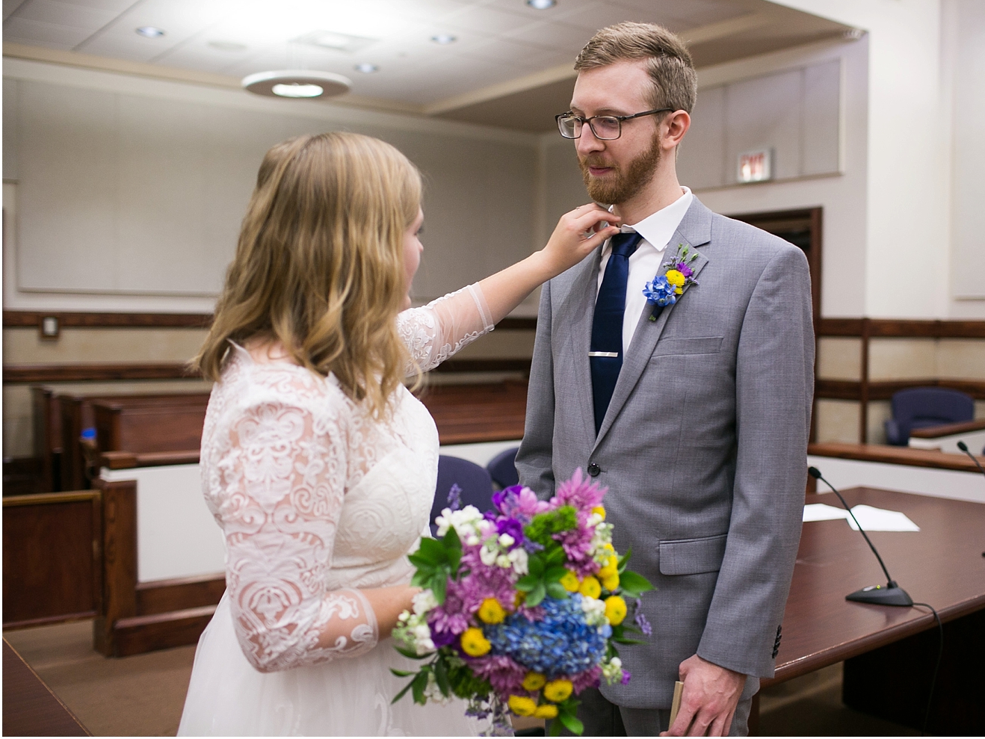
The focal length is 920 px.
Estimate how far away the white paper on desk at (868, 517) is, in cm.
311.1
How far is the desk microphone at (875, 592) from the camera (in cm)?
218.6
